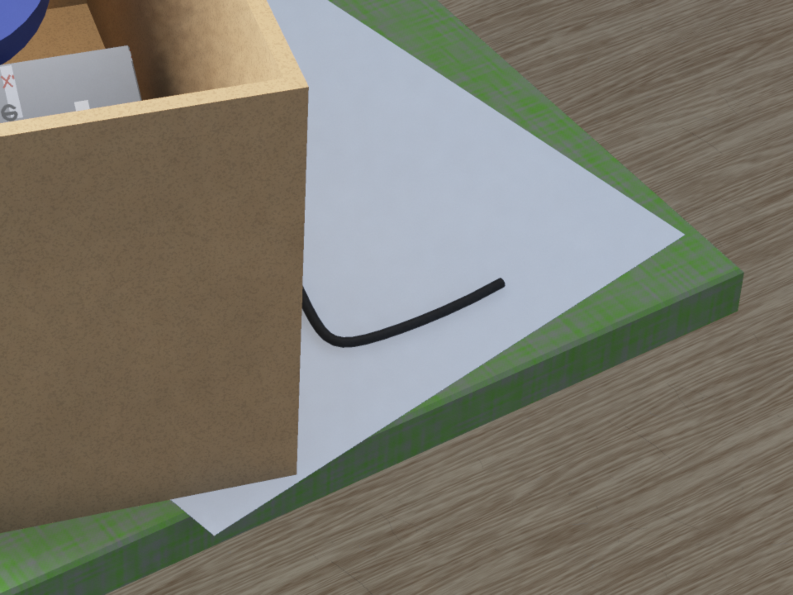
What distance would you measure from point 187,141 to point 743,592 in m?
1.396

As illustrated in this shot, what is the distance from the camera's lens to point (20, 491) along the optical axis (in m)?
1.253

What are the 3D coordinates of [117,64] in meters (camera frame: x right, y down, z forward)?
(-0.132, -0.110, 1.367)

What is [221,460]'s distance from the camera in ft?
4.200

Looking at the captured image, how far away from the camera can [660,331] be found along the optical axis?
4.632 feet

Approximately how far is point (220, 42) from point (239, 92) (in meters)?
0.114

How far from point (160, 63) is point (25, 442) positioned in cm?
24.1

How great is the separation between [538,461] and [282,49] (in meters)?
1.427

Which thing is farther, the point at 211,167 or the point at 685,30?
the point at 685,30

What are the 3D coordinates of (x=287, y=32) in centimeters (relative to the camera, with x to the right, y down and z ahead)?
(-5.9, -14.3, 155.2)

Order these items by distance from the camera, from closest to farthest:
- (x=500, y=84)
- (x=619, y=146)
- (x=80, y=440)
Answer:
(x=80, y=440) → (x=500, y=84) → (x=619, y=146)

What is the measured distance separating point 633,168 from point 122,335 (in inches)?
67.61

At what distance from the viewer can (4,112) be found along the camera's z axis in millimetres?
1349

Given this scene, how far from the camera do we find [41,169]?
1.140 metres

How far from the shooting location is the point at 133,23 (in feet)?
4.732

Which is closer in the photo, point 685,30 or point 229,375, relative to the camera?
point 229,375

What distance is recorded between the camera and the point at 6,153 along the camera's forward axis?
1.129 m

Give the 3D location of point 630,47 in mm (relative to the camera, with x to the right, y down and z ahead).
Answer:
(247, -264, 3040)

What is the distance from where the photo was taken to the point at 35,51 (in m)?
1.524

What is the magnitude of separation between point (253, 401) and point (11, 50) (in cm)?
22.6

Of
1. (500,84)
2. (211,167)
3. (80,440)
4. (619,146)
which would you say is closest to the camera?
(211,167)

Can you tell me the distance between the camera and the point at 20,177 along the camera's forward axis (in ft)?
3.738

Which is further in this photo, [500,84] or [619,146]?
[619,146]
